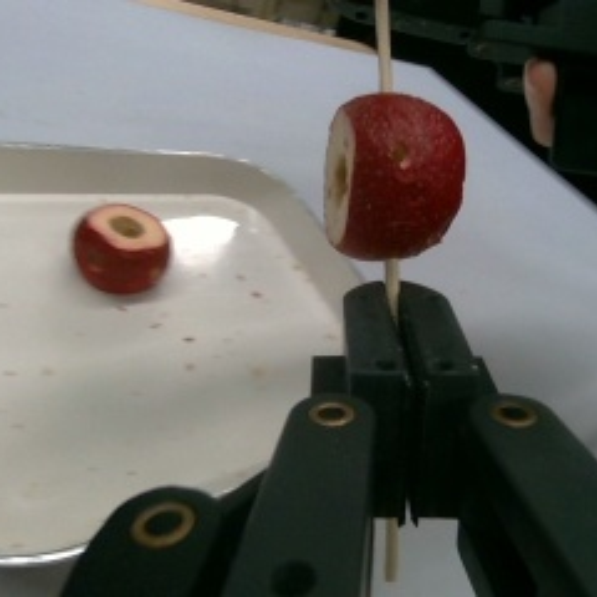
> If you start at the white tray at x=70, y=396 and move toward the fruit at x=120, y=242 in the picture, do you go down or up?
up
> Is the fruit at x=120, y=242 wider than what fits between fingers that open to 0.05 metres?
No.
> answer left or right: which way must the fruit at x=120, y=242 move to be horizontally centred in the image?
right
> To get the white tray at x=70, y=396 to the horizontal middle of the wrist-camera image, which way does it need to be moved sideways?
right
